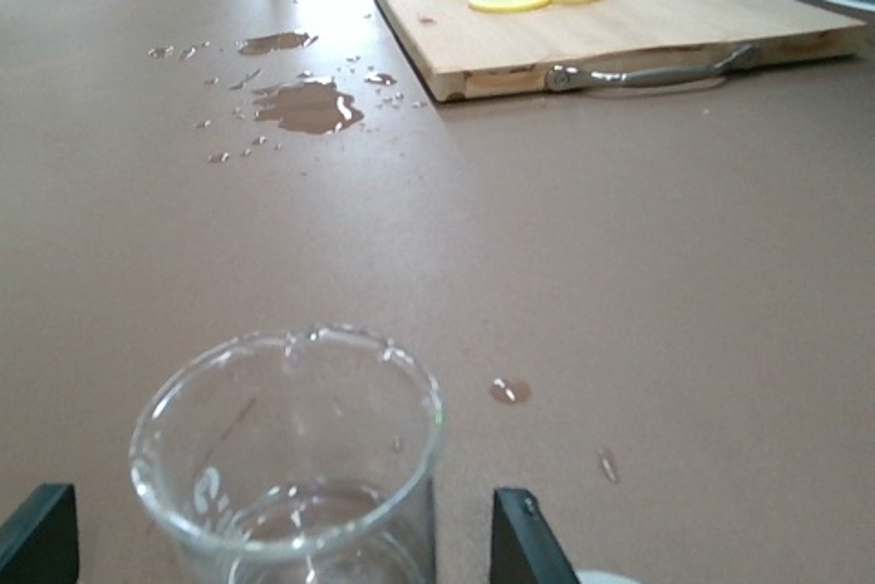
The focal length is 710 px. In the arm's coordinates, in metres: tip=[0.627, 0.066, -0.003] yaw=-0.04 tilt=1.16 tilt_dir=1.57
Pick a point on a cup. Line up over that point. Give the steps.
Cup: pixel (286, 451)
Spot straight below the gripper: (292, 511)
Offset right in the picture ≈ -0.003 m
Offset up in the picture ≈ 0.020 m
Picture right, in the arm's axes = (cos(yaw), sin(yaw)) = (cos(-0.04), sin(-0.04)) = (0.999, -0.040)
Picture up, in the arm's axes = (-sin(yaw), cos(yaw)) = (0.040, 0.999)
Move = offset right * picture right + offset up * picture up = -0.003 * (0.999, -0.040) + 0.020 * (0.040, 0.999) = (-0.002, 0.020) m
New position = tip + move = (0.627, 0.066) + (-0.002, 0.020) = (0.625, 0.086) m
Distance to move = sqrt((-0.002)^2 + 0.020^2) = 0.02010 m
Already lined up (within 0.02 m)? 0.02010 >= 0.02, so no
